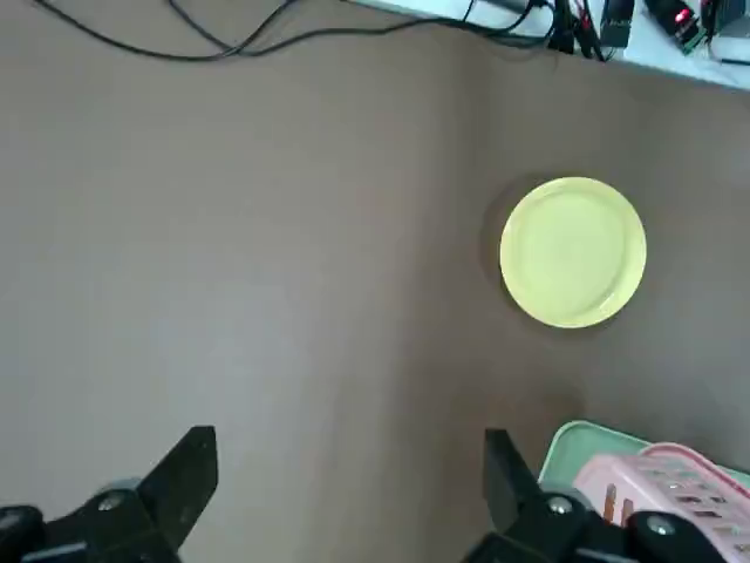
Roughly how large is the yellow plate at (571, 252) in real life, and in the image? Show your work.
Actual size ≈ 18.7 cm
Edges: (573, 177), (573, 327)
Size in the image = 327 − 177 = 150 px
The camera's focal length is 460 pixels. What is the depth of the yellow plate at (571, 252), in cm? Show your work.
Depth = focal length × actual size / size in the image = 460 × 18.7 / 150 = 57.3 cm
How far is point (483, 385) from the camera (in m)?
0.583
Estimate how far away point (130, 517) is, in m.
0.091
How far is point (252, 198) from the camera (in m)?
0.559
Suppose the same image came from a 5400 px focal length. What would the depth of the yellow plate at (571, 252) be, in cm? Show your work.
Depth = focal length × actual size / size in the image = 5400 × 18.7 / 150 = 673.2 cm
